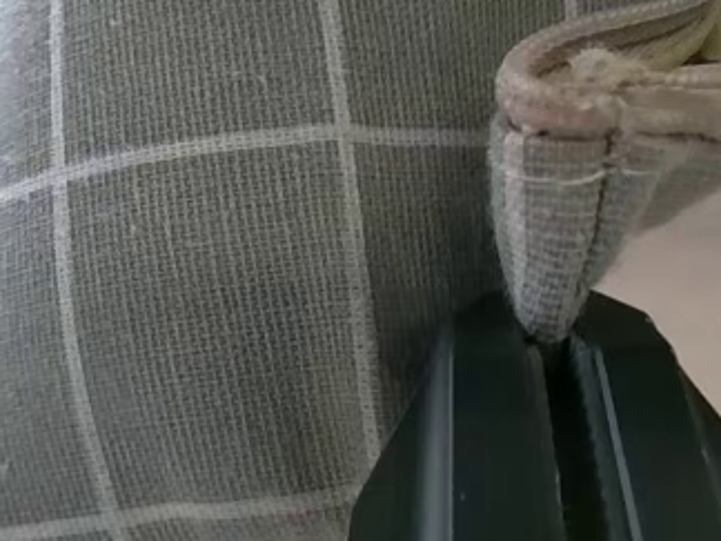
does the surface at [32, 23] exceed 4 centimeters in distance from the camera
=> Yes
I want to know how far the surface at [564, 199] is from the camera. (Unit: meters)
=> 0.078
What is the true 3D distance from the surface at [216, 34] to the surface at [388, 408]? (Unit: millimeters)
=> 44
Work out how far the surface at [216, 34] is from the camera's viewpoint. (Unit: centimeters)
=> 9.6
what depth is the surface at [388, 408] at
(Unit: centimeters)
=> 9.4
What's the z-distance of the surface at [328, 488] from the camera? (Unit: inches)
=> 3.8
